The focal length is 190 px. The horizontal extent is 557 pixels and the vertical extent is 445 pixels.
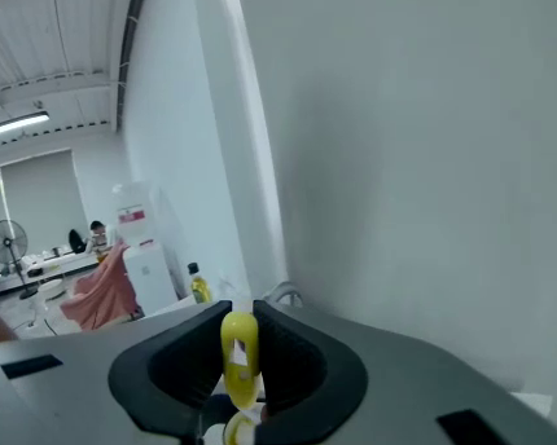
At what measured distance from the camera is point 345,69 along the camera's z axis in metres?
0.35

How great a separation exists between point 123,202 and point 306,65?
1.29 metres

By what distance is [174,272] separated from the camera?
1427 millimetres

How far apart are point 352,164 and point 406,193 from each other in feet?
0.42

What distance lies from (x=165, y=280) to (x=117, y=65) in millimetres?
2121

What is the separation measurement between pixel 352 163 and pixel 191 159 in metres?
0.56

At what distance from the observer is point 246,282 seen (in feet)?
2.02

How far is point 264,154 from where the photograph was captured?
1.941ft

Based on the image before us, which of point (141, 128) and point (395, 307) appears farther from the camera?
point (141, 128)

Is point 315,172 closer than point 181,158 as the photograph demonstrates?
Yes

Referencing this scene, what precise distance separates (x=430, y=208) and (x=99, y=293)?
186.8 centimetres

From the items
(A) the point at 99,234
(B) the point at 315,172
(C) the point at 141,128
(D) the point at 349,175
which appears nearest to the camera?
(D) the point at 349,175

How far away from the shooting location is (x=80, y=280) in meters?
1.26

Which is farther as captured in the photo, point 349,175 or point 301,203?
point 301,203

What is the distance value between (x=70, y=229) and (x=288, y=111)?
4.21m

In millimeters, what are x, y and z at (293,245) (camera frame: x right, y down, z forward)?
(48, 73, 637)

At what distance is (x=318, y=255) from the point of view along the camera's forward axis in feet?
1.89

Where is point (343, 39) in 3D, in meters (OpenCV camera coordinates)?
(0.159, -0.391, 0.320)

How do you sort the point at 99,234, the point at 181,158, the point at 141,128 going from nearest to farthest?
the point at 181,158 < the point at 141,128 < the point at 99,234

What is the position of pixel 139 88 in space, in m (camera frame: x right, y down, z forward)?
(-1.031, -1.013, 1.047)

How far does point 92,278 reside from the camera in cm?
130.9

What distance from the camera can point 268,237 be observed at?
64.2 cm

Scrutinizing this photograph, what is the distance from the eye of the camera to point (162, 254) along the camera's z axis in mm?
1226
